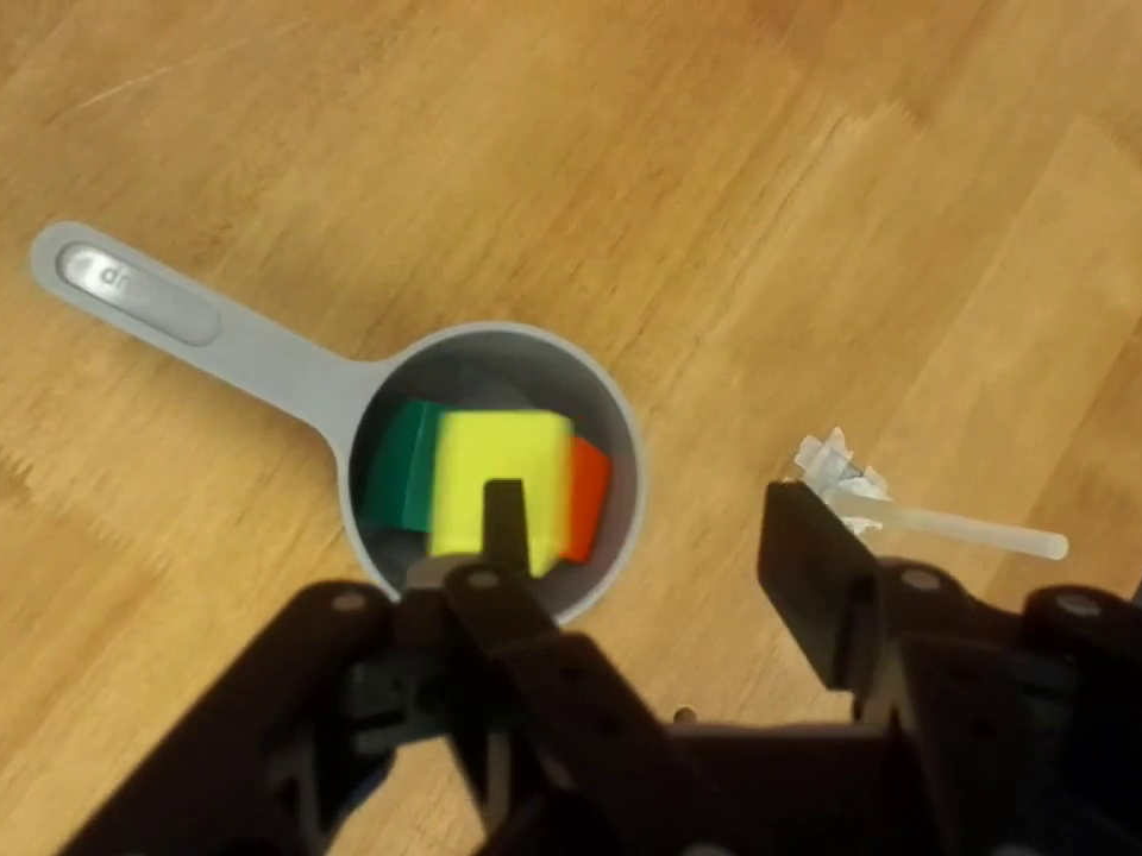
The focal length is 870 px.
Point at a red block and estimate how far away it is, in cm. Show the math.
Pixel: (588, 501)
Opposite edges: (580, 563), (592, 443)
Apparent size = √((592 − 580)² + (563 − 443)²) = 121 px
Physical size ≈ 3.5 cm
Distance from the camera = focal length × physical size / apparent size = 870 × 3.5 / 121 = 25.2 cm
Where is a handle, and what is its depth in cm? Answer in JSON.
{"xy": [246, 347], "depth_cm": 21.7}
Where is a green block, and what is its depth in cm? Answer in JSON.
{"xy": [399, 469], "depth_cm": 25.2}
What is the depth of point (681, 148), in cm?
31.5
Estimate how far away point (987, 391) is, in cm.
35.4
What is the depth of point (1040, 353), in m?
0.36
